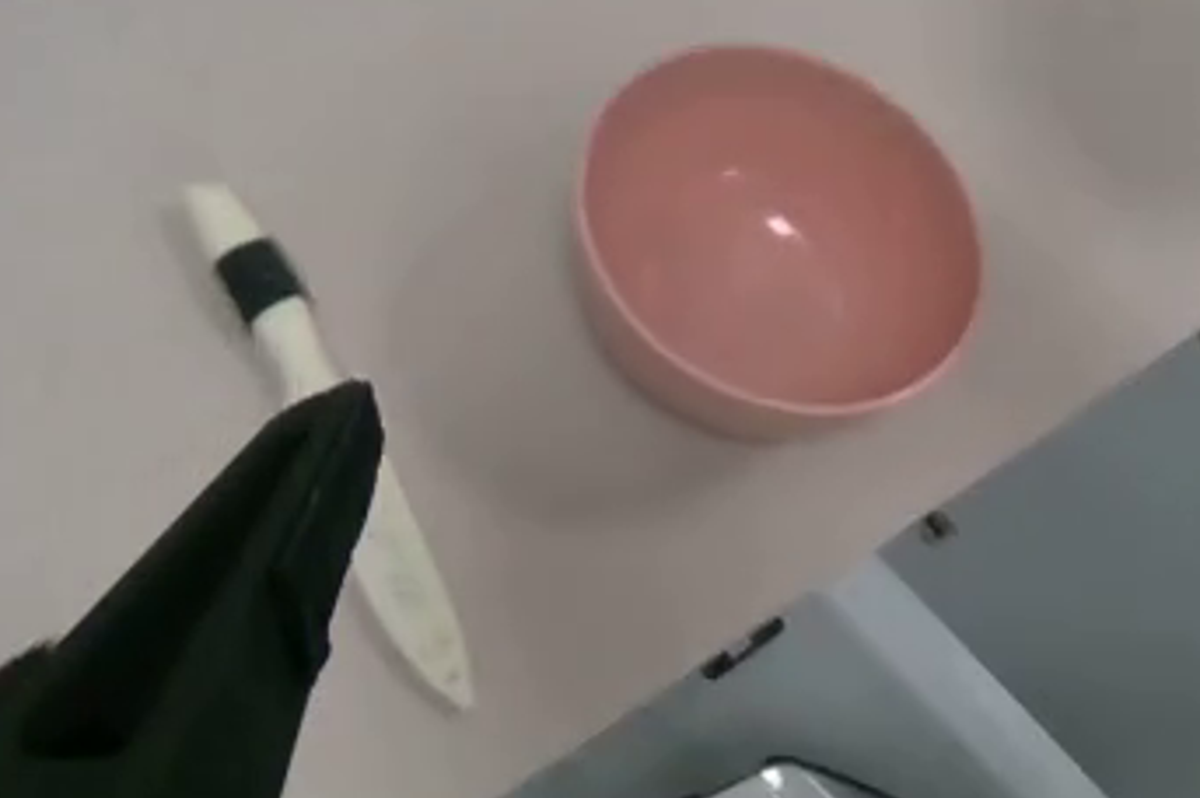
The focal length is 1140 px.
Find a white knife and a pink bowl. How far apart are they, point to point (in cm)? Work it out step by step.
White knife: pixel (400, 579), depth: about 35.7 cm
Pink bowl: pixel (771, 208), depth: about 45.0 cm
Gap in the image plane: about 18.3 cm
Depth gap = 45.0 - 35.7 = 9.3 cm
Straight-line distance = sqrt(gap in the image plane^2 + depth gap^2) = sqrt(18.3^2 + 9.3^2) = 20.5 cm
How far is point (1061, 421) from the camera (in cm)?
47.0
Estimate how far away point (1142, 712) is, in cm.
103.3
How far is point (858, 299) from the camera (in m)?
0.439
